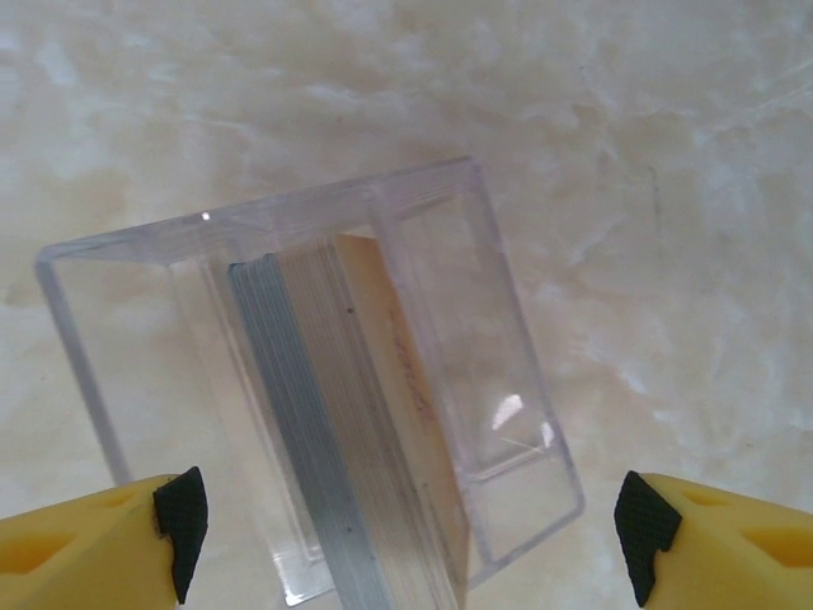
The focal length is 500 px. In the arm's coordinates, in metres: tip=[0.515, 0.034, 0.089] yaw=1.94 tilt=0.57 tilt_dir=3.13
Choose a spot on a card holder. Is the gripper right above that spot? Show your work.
Card holder: pixel (419, 192)
Spot straight below the gripper: (353, 433)
Offset right in the image ≈ 0.022 m
Offset up in the image ≈ 0.083 m
Image right, in the arm's axes = (cos(yaw), sin(yaw)) = (cos(1.94), sin(1.94)) = (-0.361, 0.933)
Image up, in the arm's axes = (-sin(yaw), cos(yaw)) = (-0.933, -0.361)
Move = offset right × image right + offset up × image up = 0.022 × (-0.361, 0.933) + 0.083 × (-0.933, -0.361) = (-0.085, -0.009) m
Target = tip + move = (0.515, 0.034) + (-0.085, -0.009) = (0.430, 0.025) m
Distance to move = √((-0.085)² + (-0.009)²) = 0.085 m
Lined up (within 0.02 m)? 0.085 ≥ 0.02, so no
